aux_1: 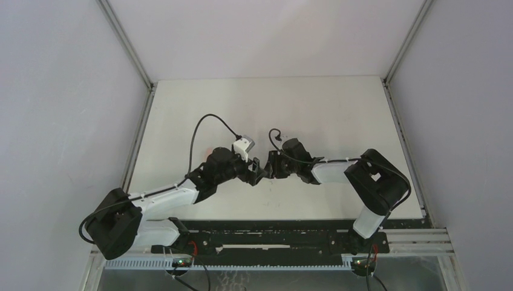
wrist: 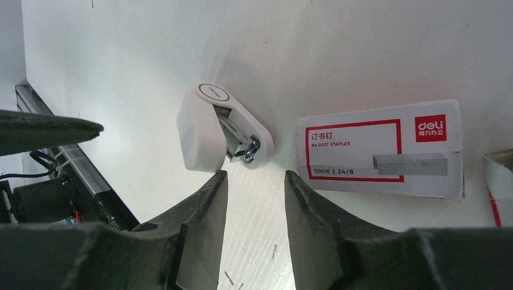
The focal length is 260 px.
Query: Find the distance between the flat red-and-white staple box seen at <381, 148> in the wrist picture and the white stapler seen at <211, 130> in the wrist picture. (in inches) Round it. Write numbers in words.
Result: three inches
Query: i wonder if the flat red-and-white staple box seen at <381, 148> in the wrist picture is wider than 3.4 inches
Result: no
